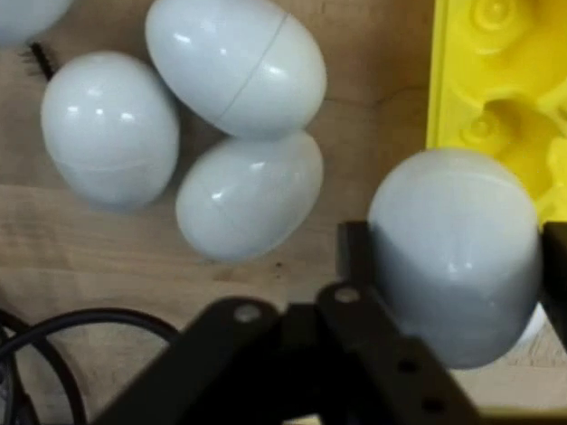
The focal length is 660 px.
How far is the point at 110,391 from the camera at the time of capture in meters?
0.365

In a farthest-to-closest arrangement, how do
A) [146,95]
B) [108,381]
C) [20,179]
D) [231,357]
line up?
[108,381] → [20,179] → [146,95] → [231,357]

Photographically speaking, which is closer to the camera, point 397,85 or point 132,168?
point 132,168

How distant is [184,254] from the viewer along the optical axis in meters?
0.305

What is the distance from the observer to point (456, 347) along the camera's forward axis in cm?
15.1

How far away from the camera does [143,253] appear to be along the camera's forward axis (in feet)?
1.003

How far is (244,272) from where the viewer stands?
31.1cm

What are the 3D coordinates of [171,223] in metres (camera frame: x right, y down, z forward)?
(-0.048, 0.005, 0.294)

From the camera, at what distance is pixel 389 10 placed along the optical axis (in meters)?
0.232

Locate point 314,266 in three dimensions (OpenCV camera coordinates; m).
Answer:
(0.015, 0.025, 0.308)

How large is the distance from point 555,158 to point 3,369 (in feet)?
0.853

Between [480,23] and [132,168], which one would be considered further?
[132,168]

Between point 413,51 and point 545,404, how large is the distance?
0.769 ft

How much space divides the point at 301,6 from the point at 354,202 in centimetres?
8.9

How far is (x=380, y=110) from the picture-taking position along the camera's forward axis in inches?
10.09

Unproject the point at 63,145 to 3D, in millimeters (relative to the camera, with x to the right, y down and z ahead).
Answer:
(-72, -22, 224)

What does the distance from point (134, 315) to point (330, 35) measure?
6.30 inches

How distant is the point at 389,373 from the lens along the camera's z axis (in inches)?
3.71

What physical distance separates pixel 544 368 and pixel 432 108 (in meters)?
0.211

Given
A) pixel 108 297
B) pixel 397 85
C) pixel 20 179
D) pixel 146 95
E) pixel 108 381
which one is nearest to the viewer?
pixel 146 95

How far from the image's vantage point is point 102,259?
309mm

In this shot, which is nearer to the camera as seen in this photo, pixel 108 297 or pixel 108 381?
pixel 108 297

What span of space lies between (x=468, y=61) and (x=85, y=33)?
0.137 metres
